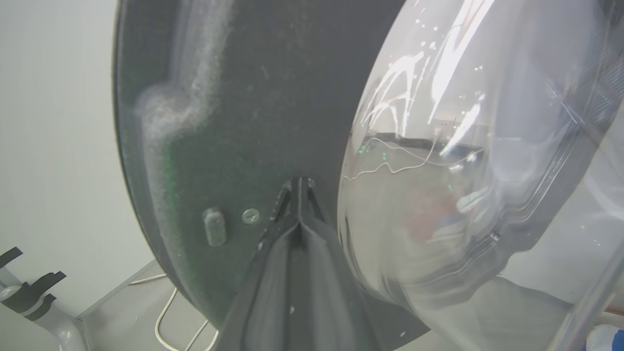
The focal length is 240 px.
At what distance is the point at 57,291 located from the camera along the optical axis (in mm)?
603

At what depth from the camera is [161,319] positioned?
2.154 feet

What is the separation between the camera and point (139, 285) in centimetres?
77.6

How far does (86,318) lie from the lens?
27.01 inches

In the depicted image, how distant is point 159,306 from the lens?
2.285 feet

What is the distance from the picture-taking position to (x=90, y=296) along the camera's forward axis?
66.9 cm

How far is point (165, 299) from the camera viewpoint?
0.718 metres

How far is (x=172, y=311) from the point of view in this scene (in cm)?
67.4

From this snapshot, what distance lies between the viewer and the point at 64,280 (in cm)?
61.0
